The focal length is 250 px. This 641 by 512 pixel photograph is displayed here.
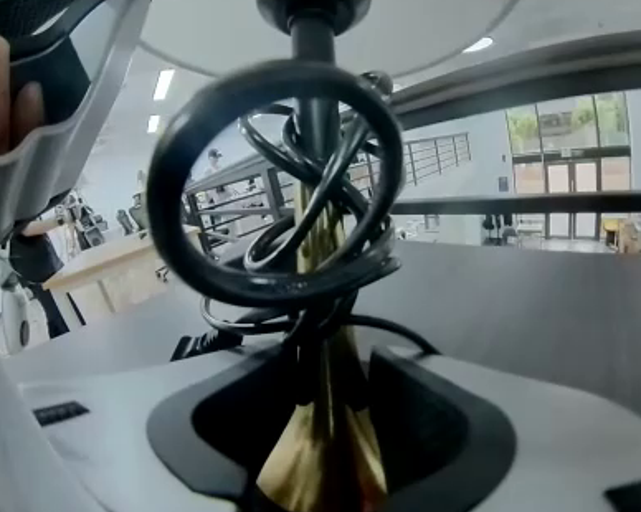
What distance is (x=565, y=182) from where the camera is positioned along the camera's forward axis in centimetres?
410.8

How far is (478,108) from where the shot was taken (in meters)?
0.29

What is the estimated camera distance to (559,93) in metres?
0.20

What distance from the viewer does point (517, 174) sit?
194.77 inches

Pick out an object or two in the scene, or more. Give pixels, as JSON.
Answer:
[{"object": "black wire ring", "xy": [283, 185]}]

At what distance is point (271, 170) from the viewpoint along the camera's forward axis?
0.85m

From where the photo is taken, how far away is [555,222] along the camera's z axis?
14.960 feet

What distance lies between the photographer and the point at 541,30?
7.691 ft

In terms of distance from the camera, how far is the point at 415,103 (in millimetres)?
356

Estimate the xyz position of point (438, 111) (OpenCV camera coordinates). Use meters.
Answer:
(0.194, -0.234, 0.338)
